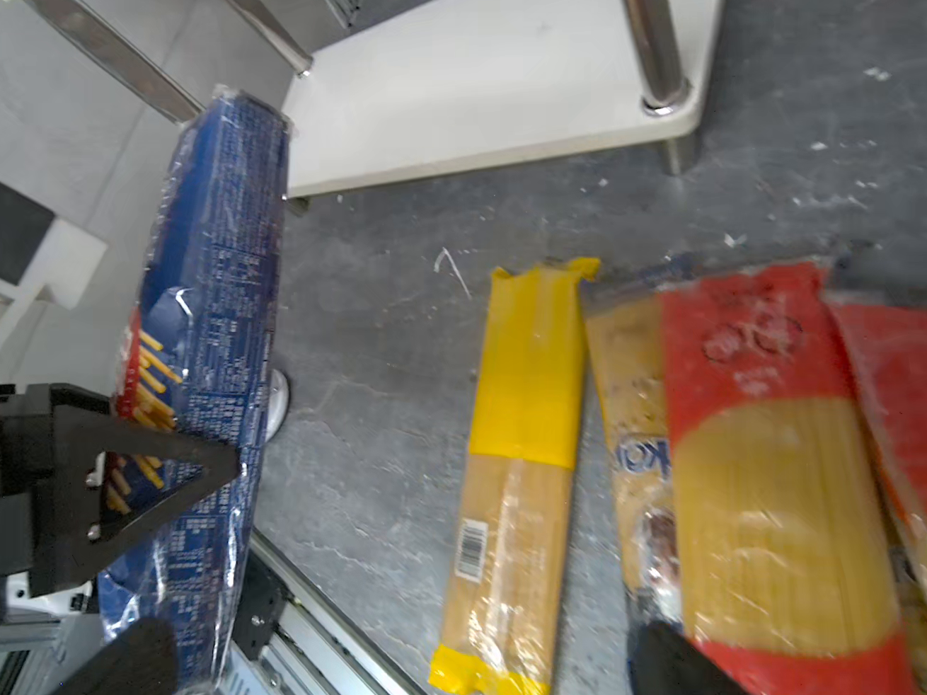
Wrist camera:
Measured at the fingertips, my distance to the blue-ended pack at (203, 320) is 172 mm.
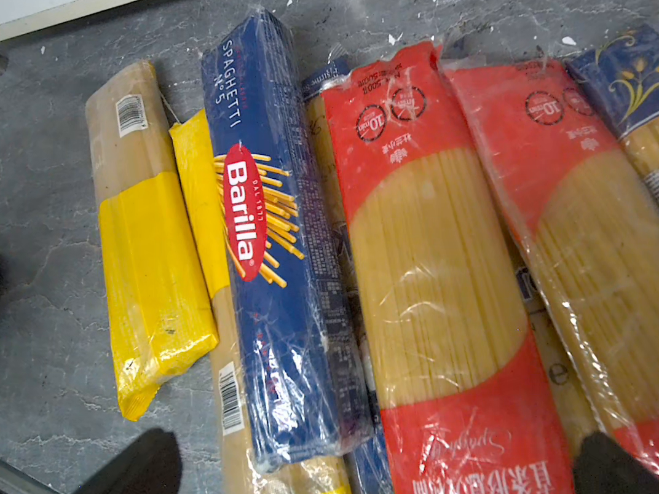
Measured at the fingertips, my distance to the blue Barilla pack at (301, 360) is 124 mm.
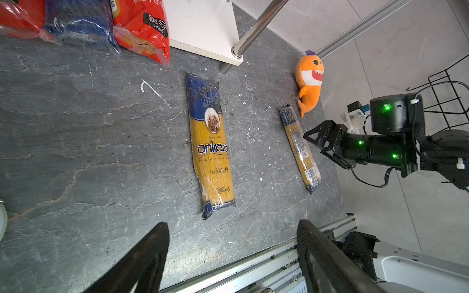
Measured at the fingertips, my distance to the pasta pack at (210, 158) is 237 mm.
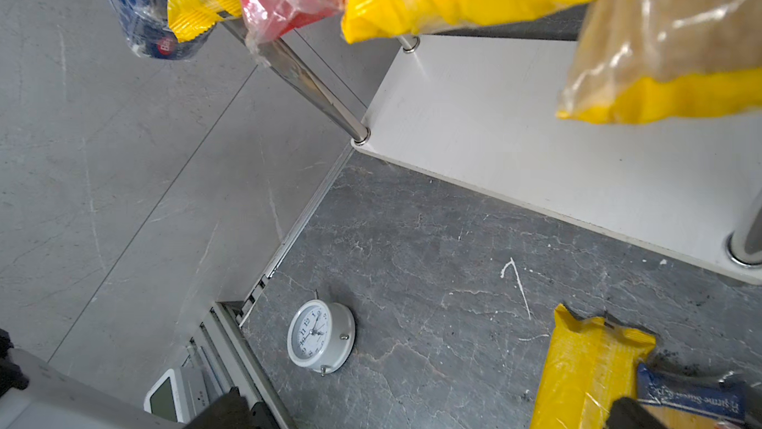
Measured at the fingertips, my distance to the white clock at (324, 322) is 435 mm.
